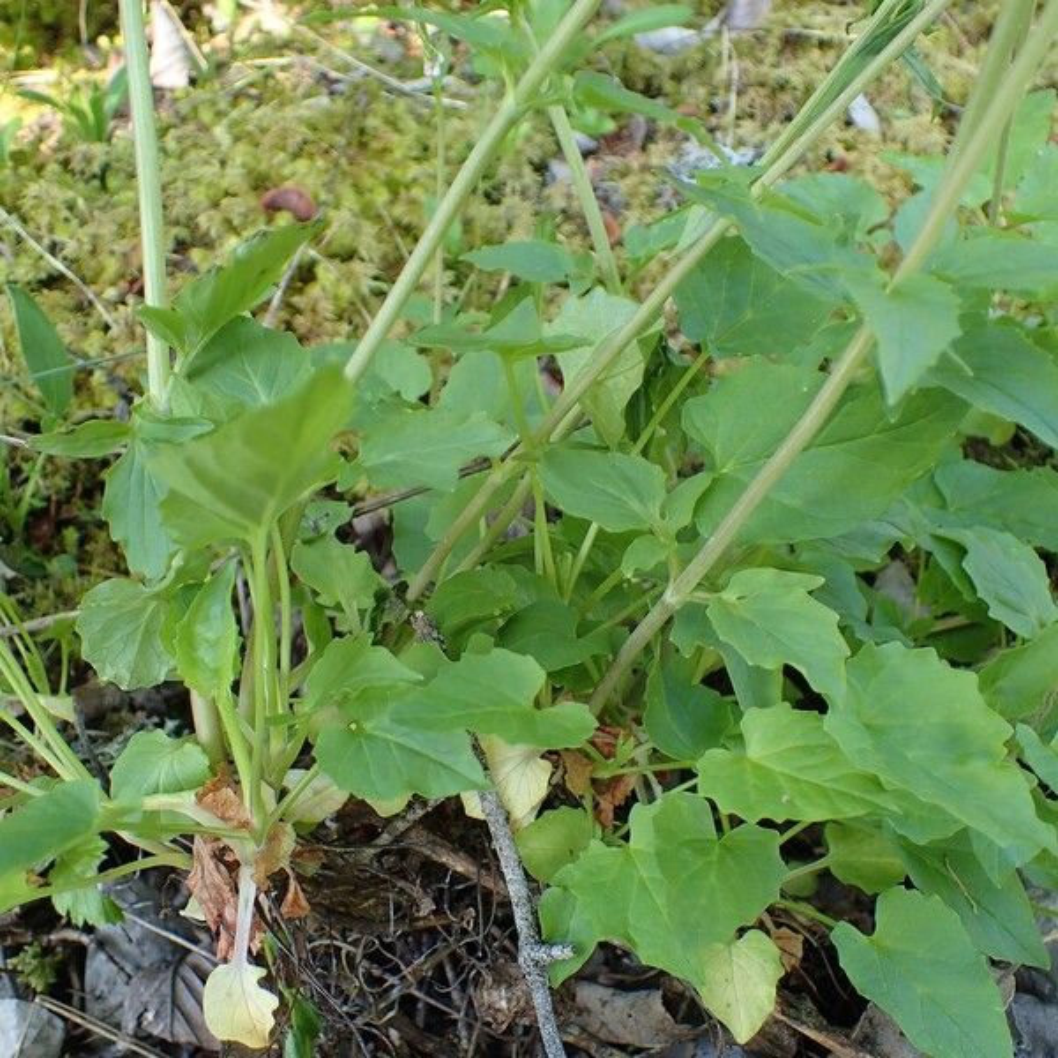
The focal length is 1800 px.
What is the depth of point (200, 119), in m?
0.63
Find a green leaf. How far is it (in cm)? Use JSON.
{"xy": [827, 464], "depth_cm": 38.8}
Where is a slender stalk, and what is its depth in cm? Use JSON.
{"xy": [526, 924], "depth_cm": 40.2}
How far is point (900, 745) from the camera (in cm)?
36.2
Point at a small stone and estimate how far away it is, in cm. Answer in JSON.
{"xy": [669, 39], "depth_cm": 67.6}
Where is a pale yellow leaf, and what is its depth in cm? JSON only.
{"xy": [741, 983], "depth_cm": 39.2}
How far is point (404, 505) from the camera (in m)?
0.46
